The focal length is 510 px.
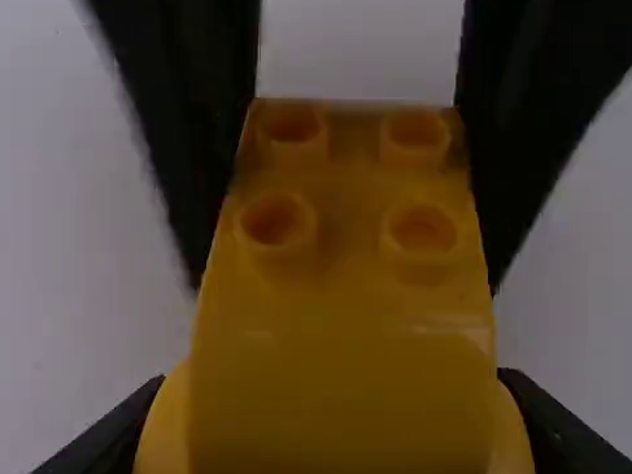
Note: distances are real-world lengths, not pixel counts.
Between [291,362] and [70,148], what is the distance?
136 mm

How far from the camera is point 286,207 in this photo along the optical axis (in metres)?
0.06

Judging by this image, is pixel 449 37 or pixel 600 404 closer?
pixel 600 404

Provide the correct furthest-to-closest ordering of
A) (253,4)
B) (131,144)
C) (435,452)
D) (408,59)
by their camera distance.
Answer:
1. (408,59)
2. (131,144)
3. (253,4)
4. (435,452)

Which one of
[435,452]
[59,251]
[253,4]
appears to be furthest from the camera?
[59,251]

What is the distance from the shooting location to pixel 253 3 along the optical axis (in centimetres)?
8.4

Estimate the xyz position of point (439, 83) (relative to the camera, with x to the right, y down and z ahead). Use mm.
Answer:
(44, -54, 176)

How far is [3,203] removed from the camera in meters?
0.15

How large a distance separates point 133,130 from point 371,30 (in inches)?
3.94

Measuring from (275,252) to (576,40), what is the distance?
3.8cm

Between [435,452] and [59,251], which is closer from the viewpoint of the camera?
[435,452]

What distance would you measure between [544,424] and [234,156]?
0.06 metres

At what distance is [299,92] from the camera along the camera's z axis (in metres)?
0.17

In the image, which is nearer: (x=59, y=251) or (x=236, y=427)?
(x=236, y=427)

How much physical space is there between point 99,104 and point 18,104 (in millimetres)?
28

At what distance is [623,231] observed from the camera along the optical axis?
135 mm

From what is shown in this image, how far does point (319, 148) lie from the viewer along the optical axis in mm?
65

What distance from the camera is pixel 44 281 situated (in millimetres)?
129

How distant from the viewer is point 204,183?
6.4 cm

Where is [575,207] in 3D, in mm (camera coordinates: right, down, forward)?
(74, -8, 140)

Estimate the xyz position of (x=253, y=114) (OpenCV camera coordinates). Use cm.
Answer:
(-0.9, -1.7, 6.9)

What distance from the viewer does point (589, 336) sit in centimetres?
11.6
